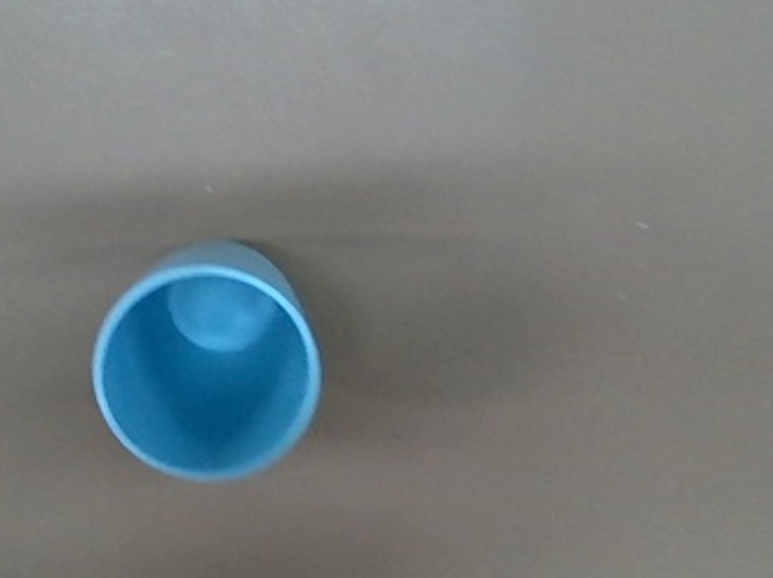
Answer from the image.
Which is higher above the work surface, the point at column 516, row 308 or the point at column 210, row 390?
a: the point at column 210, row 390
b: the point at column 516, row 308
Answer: a
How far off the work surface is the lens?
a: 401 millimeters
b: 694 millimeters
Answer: a
